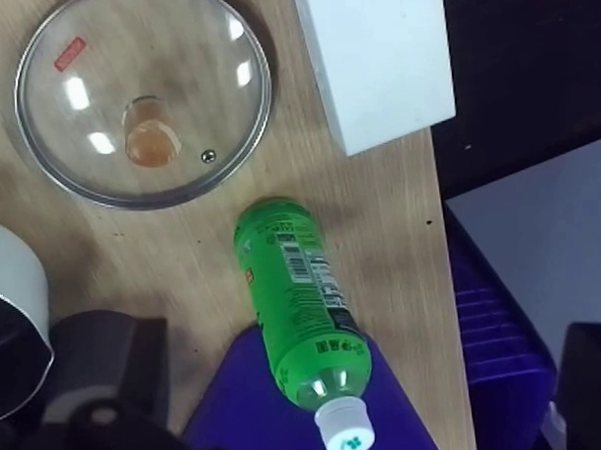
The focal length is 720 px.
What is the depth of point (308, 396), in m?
0.454
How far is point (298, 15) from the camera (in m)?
0.464
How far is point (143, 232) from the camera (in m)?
0.563
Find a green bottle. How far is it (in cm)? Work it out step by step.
Pixel: (316, 345)
Edges: (266, 346), (349, 311)
Apparent span = √((349 - 266)² + (346 - 311)²) = 90 px
Actual span ≈ 5.9 cm
Distance from the camera = focal length · actual span / apparent span = 720 · 5.9 / 90 = 47.2 cm
